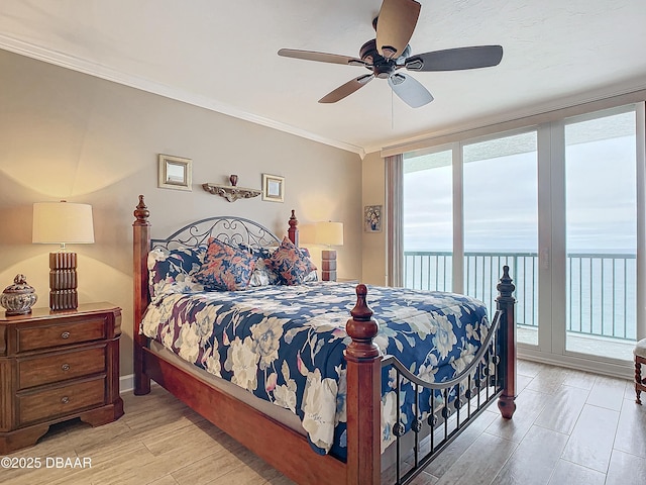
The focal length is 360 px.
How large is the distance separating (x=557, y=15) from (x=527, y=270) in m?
2.68

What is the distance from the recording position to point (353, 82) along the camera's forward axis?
2451 millimetres

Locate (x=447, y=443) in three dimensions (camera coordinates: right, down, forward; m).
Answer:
(0.63, 1.02, 1.81)

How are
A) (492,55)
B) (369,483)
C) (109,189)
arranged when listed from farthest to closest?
(109,189), (492,55), (369,483)

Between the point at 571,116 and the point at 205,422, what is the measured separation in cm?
428

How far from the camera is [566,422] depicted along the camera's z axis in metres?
2.38

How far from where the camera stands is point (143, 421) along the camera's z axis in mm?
2465

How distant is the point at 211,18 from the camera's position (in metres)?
2.29

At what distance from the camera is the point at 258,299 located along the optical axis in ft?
7.93

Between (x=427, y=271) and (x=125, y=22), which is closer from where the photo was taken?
(x=125, y=22)

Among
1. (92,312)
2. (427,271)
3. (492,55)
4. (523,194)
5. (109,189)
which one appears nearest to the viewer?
(492,55)

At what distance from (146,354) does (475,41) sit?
3475 millimetres

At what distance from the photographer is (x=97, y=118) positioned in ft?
9.55

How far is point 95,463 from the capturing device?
199cm

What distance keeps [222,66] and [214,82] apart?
33 centimetres

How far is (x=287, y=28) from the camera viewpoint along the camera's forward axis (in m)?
2.40

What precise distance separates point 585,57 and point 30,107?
165 inches

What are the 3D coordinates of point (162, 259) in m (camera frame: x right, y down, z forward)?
(-1.31, 0.14, 2.90)

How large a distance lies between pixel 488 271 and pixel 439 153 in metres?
1.64

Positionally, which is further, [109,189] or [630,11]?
[109,189]

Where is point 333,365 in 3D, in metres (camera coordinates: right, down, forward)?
(0.04, 0.49, 1.41)

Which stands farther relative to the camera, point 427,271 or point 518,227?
point 427,271

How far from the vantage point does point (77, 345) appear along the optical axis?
7.69 ft
